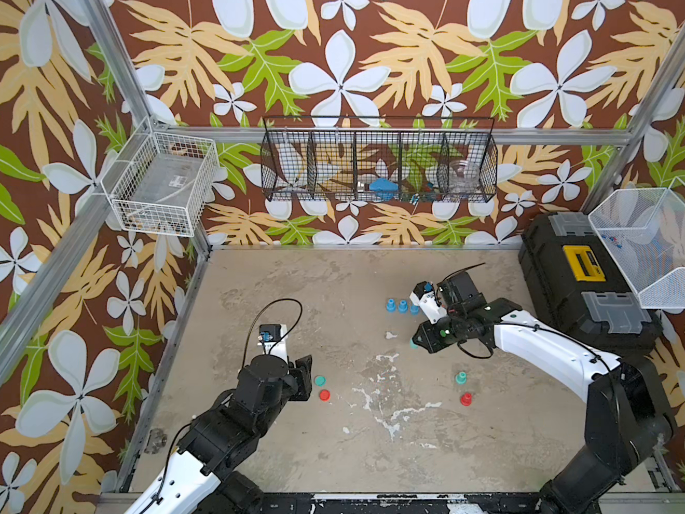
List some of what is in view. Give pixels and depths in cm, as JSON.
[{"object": "blue object in basket", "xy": [384, 187], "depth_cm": 96.5}, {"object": "black wire basket back", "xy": [380, 160], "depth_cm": 103.4}, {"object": "aluminium frame post", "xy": [654, 110], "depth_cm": 88.4}]
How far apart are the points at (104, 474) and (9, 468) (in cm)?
25.4
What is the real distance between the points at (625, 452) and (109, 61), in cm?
114.2
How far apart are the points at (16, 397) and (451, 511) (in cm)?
78.7
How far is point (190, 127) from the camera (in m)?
0.944
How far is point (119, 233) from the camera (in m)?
0.847
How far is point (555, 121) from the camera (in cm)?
94.3
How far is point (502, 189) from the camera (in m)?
1.107
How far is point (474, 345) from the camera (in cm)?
100.8
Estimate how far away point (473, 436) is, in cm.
86.5
